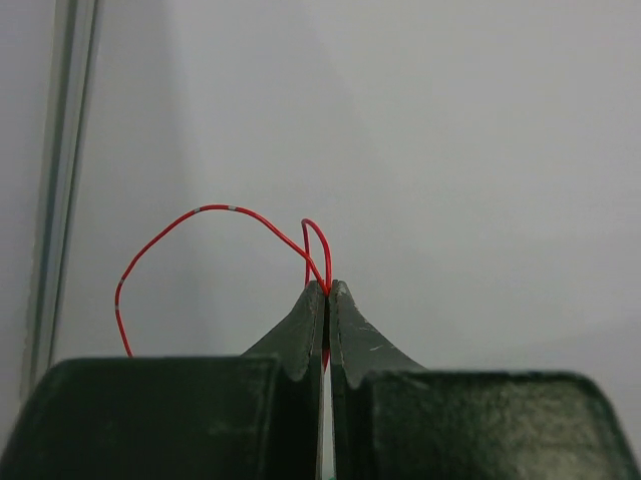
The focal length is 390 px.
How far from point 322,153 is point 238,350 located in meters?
0.334

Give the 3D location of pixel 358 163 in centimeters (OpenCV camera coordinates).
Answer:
(4.9, -9.7, 49.8)

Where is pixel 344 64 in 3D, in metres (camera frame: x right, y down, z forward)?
(0.028, -0.205, 0.455)

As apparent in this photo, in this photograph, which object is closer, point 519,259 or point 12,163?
point 12,163

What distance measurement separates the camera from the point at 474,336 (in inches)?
23.70

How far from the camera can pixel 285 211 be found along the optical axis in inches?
20.60

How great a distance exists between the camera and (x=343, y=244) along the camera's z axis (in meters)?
0.540

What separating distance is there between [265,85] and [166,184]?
0.181 meters

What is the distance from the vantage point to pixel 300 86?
0.464 meters

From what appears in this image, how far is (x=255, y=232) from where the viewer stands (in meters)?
0.535

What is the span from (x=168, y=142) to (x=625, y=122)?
1.861 feet

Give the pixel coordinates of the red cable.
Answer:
(212, 207)

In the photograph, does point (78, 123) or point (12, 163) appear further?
point (78, 123)

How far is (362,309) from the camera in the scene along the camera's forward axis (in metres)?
0.582

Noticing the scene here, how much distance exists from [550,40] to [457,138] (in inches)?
5.71

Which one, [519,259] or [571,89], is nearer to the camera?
[571,89]

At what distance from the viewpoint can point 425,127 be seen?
48.1 centimetres

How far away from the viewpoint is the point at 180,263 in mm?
554
